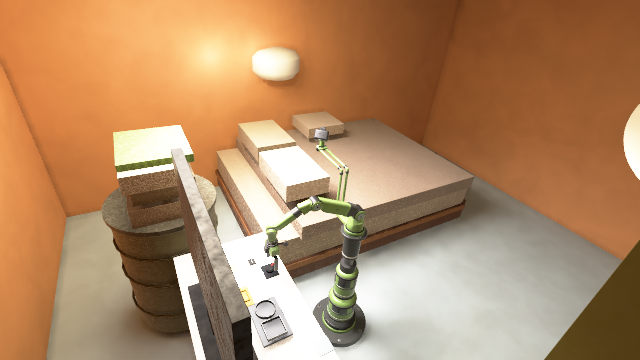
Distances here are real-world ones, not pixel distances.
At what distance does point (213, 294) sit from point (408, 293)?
2177mm

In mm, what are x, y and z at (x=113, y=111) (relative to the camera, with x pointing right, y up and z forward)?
(-1950, 647, 3046)

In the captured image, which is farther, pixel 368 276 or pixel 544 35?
pixel 544 35

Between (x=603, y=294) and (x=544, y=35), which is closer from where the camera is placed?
(x=603, y=294)

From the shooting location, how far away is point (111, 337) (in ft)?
7.52

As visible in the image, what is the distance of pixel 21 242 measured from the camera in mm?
2163

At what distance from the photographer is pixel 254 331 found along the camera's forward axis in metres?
1.56

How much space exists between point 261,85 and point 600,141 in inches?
143.94

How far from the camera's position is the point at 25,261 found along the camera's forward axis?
2.16 meters

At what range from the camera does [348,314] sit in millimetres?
2341

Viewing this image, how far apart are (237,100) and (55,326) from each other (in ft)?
8.24

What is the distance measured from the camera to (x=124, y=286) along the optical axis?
2660 mm

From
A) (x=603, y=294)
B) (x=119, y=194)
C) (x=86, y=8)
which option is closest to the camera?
(x=603, y=294)

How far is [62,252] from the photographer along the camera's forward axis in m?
2.92

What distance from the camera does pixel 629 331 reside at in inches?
29.10

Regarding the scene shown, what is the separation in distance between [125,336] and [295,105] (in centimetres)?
284.4

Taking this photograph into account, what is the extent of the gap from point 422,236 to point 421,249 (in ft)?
0.70

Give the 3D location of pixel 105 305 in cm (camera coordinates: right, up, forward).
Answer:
(-166.3, -97.3, 250.0)

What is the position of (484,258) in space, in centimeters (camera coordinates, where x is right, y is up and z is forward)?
(166.9, -79.7, 327.2)

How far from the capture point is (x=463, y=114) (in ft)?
15.50

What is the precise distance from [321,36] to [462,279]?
2963mm

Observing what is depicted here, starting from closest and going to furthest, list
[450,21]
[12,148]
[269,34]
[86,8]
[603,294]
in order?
[603,294] < [12,148] < [86,8] < [269,34] < [450,21]

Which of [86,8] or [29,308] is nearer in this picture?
[29,308]
